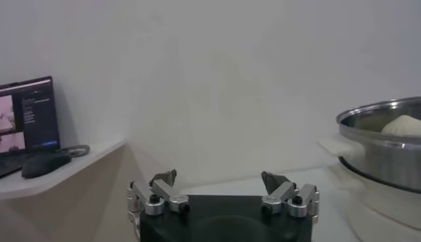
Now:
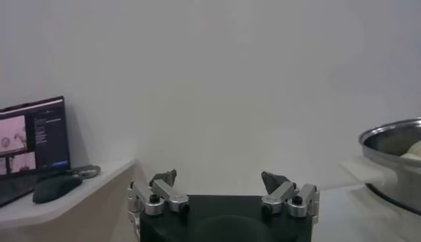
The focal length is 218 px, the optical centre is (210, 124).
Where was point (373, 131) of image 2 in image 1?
[350, 112]
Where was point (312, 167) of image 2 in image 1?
[297, 148]
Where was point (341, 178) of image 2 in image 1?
[324, 159]
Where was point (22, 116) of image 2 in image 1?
[9, 96]
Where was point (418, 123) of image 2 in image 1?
[391, 105]
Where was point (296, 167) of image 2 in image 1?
[281, 148]
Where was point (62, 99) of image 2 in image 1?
[50, 79]
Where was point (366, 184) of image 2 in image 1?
[339, 158]
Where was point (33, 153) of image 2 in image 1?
[21, 133]
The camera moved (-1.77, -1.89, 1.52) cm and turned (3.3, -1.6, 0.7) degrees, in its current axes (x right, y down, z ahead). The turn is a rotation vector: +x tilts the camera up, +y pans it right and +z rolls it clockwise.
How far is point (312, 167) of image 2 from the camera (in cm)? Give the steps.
In image 1: (297, 148)
Lens distortion: small
Corrected for the turn = (297, 148) rotated by (-3.3, 1.6, -0.7) degrees = (305, 160)
Parallax in x = 305 - 312 = -7 px, too small to triangulate
Estimated depth ~ 68.4 cm
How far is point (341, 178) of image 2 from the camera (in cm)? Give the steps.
In image 1: (324, 159)
Lens distortion: small
Corrected for the turn = (324, 159) rotated by (-3.3, 1.6, -0.7) degrees = (334, 171)
Parallax in x = 334 - 341 = -7 px, too small to triangulate
Estimated depth ~ 67.7 cm
